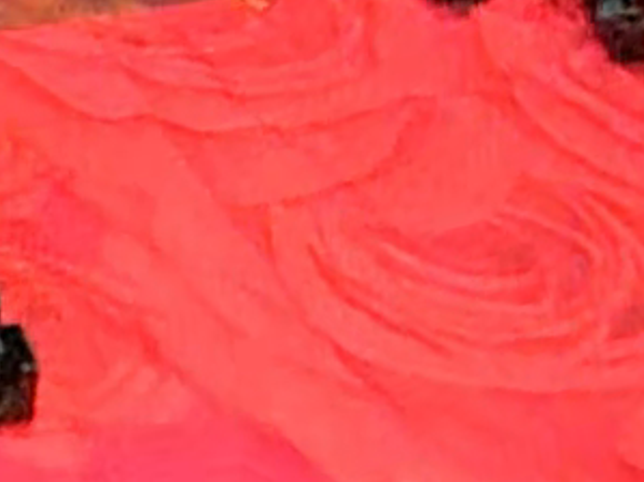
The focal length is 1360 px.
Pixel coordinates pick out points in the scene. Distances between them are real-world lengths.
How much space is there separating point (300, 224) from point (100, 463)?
0.177 metres

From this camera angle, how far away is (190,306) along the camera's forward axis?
567 millimetres

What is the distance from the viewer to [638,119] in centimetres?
72.1

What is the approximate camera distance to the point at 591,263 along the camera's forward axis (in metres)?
0.627

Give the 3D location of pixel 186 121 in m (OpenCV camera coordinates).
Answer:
(-0.065, -0.058, 0.659)

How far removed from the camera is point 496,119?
69.8 centimetres

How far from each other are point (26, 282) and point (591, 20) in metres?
0.383

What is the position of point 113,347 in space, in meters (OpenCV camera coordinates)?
(-0.081, 0.042, 0.530)

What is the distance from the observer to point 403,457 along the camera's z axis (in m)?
0.518

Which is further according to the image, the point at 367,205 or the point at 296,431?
the point at 367,205

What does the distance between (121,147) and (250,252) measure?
0.086m

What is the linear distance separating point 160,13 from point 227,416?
25.4 cm

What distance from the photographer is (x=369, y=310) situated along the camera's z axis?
0.585 m

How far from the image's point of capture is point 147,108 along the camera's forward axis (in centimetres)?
66.0

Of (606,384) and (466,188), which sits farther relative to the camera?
(466,188)

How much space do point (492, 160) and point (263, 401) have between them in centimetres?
20.0

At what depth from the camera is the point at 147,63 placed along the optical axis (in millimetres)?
673

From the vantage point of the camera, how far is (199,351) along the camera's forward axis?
54.8cm

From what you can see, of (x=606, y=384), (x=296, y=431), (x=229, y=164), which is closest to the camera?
(x=296, y=431)

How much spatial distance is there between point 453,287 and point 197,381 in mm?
127

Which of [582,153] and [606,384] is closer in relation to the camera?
[606,384]

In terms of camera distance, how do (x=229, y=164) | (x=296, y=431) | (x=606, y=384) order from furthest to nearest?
(x=229, y=164) → (x=606, y=384) → (x=296, y=431)

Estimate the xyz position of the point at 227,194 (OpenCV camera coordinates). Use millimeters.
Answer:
(-43, -21, 623)
